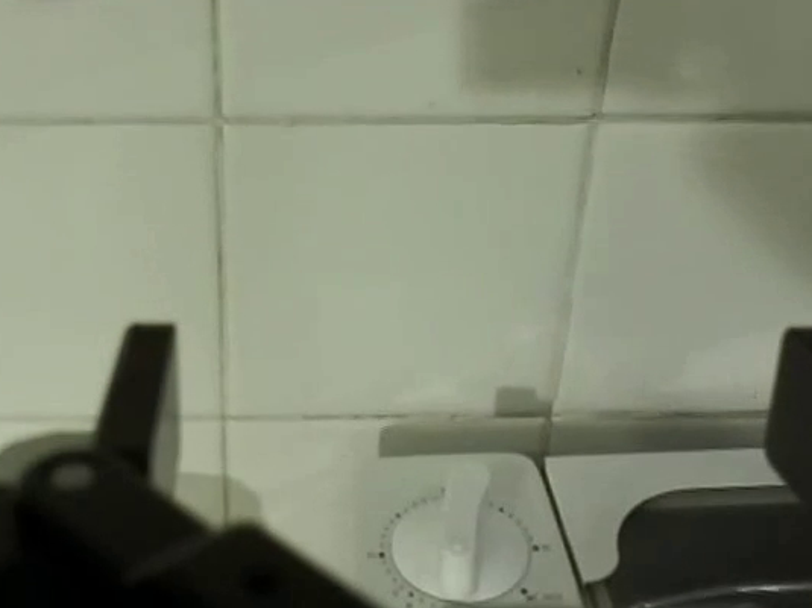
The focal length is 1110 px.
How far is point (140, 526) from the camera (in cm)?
10.6
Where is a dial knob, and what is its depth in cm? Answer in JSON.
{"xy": [460, 545], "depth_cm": 30.9}
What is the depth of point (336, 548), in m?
0.421
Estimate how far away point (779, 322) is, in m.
0.372
